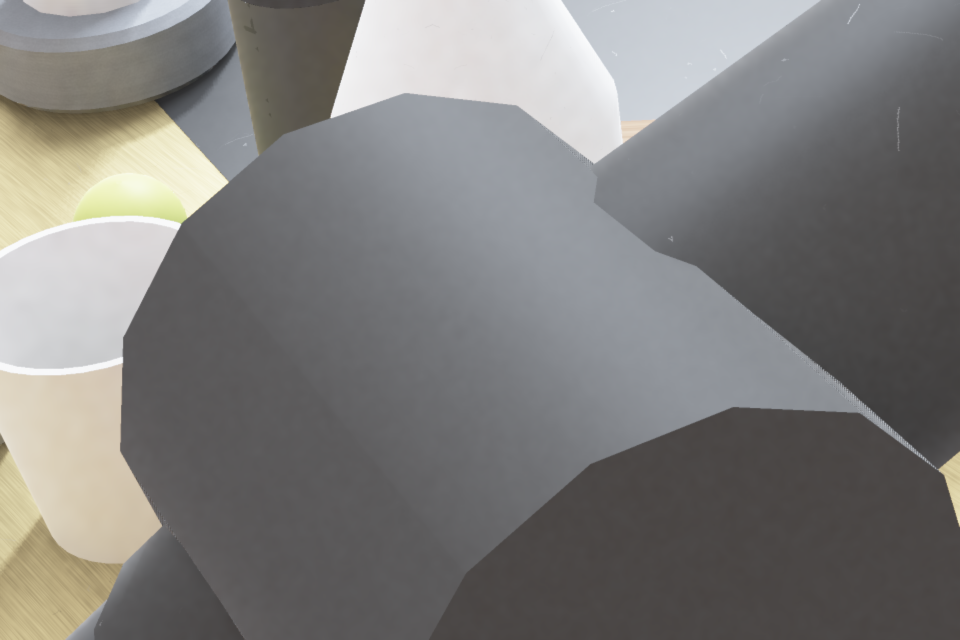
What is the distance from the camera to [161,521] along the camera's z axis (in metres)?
0.478

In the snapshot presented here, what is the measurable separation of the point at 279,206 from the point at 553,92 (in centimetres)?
24.8

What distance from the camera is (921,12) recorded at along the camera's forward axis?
46.2 cm

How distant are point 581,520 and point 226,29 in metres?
0.784

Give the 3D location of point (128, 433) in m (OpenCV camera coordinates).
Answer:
(-0.060, 0.019, 0.468)

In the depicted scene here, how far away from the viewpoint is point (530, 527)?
375 mm

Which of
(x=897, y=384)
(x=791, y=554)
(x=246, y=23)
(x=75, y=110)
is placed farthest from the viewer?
(x=75, y=110)

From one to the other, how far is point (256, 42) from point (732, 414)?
1.908ft

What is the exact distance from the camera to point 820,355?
42.9cm

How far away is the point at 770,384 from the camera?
393 mm

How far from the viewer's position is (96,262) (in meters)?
0.893

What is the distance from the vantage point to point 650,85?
1.083 metres

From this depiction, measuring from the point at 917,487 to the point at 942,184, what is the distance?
6.0 centimetres

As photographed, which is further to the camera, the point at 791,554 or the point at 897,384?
the point at 897,384

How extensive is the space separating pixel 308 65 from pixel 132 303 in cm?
10.7

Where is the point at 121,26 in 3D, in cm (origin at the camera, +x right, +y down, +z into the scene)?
(-14.5, -11.9, 110.5)

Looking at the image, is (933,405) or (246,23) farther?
(246,23)

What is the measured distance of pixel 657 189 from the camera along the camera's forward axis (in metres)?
0.441

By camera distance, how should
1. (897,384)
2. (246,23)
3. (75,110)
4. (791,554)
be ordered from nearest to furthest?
1. (791,554)
2. (897,384)
3. (246,23)
4. (75,110)

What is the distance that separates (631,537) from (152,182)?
0.630m

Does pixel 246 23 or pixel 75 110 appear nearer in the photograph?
pixel 246 23

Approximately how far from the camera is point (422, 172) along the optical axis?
1.453 feet

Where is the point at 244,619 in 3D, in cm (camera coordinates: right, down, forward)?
(-3.7, 4.7, 42.8)
